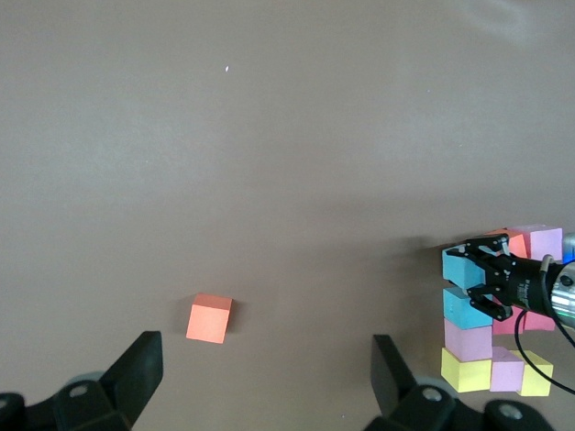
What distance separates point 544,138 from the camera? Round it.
roughly 0.67 metres

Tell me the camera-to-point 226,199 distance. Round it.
roughly 0.63 metres

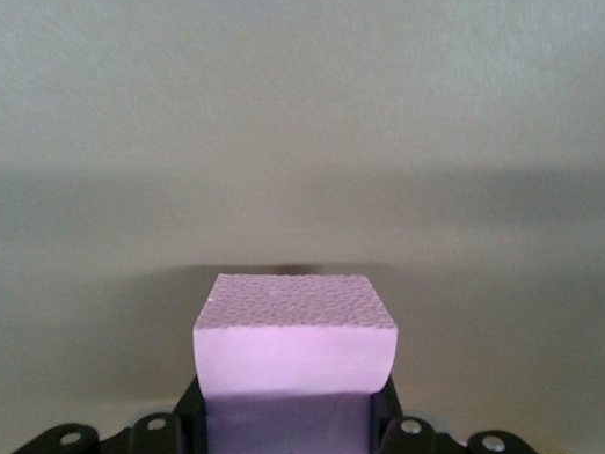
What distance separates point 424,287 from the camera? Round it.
roughly 0.23 metres

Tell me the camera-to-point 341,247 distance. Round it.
roughly 0.22 metres

